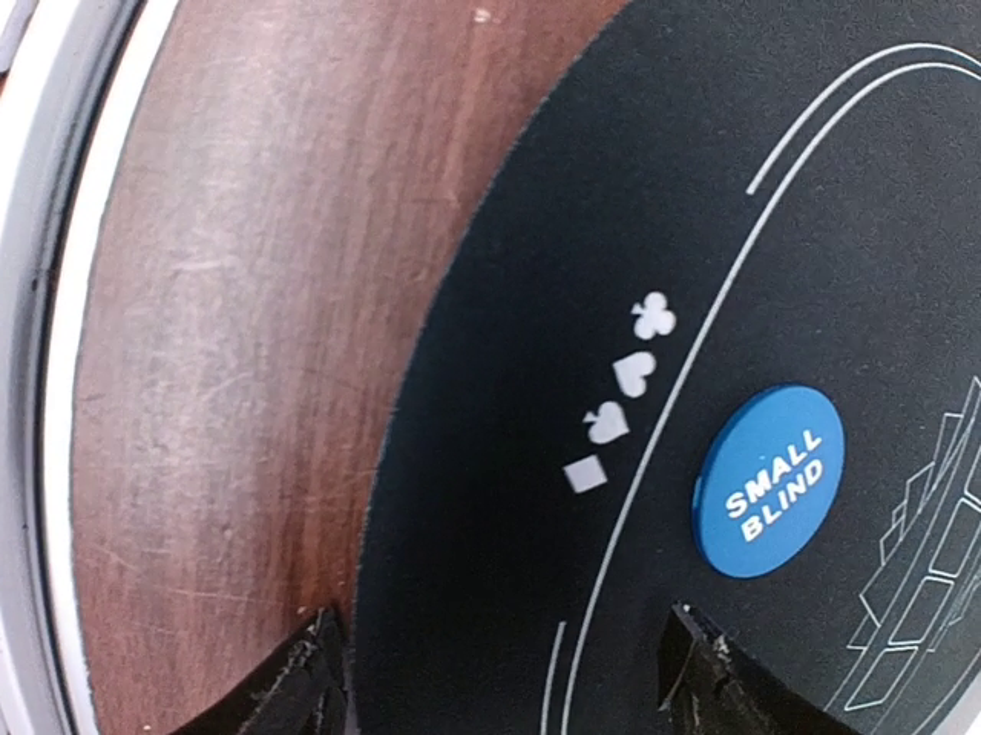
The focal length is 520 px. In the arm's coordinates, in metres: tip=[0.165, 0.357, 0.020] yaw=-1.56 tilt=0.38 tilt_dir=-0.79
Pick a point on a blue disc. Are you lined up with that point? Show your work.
Blue disc: at (774, 463)
Where the gripper would land: (497, 623)
Offset right in the image ≈ 0.066 m
Offset up in the image ≈ 0.027 m
Image right, in the arm's axes = (cos(yaw), sin(yaw)) = (cos(-1.56), sin(-1.56)) = (0.011, -1.000)
Image up, in the arm's axes = (-sin(yaw), cos(yaw)) = (1.000, 0.011)
Move = offset right × image right + offset up × image up = 0.066 × (0.011, -1.000) + 0.027 × (1.000, 0.011) = (0.028, -0.066) m
Goal = tip + move = (0.165, 0.357) + (0.028, -0.066) = (0.193, 0.291) m
Distance to move = √(0.028² + (-0.066)²) = 0.072 m
Lined up (within 0.02 m)? 0.072 ≥ 0.02, so no
